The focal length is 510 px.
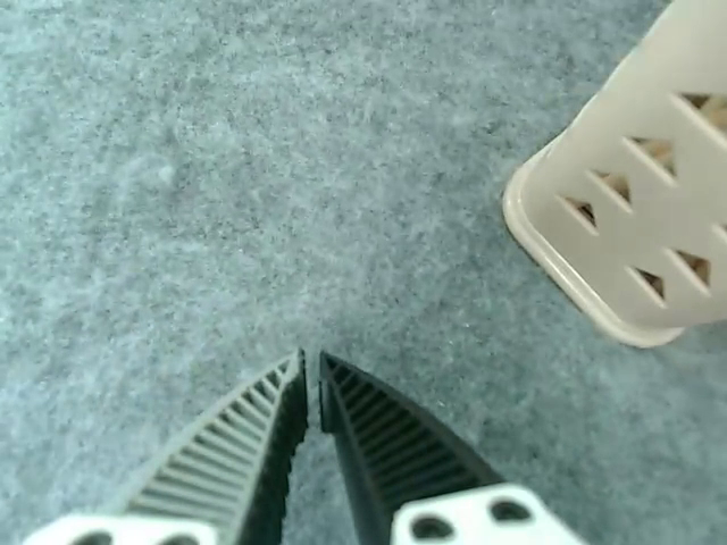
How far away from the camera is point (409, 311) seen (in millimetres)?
182

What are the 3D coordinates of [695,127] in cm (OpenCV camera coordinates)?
(7.9, -3.4, 12.0)

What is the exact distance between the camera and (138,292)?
17.3cm

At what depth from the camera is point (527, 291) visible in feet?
0.617

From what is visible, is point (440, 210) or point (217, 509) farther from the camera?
point (440, 210)

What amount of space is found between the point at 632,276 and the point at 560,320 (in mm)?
29

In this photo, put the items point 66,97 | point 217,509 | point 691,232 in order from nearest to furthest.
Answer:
point 217,509 < point 691,232 < point 66,97

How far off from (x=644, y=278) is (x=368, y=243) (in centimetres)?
9.3

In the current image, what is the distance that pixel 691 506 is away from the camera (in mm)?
173

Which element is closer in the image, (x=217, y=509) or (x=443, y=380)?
(x=217, y=509)

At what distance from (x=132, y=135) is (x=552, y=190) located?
0.494ft

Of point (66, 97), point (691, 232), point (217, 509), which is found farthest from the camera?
point (66, 97)

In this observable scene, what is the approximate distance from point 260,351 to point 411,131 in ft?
0.334

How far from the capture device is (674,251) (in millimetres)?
151

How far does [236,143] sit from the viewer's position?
0.192 meters

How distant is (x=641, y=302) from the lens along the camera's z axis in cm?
17.2

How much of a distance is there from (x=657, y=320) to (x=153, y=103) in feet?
0.638

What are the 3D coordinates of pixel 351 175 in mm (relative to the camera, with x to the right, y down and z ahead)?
(-3, -37, 193)

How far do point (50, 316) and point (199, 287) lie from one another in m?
0.048

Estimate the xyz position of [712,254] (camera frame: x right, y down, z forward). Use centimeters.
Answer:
(9.6, -0.5, 14.0)

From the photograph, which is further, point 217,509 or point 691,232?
point 691,232

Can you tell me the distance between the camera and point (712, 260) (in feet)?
0.462

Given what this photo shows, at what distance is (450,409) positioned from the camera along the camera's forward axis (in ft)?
0.570
